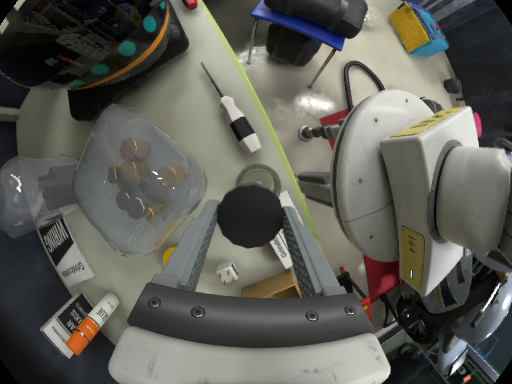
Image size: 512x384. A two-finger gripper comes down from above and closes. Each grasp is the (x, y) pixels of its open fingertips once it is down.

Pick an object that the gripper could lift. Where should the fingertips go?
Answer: [[214, 111], [239, 97]]

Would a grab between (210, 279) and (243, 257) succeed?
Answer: Yes

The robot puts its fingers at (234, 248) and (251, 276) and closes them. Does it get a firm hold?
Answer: No

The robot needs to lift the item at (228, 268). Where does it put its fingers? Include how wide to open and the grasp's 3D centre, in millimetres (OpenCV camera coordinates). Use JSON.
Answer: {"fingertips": [[215, 274], [241, 265]], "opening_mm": 51, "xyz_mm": [-49, 137, 301]}

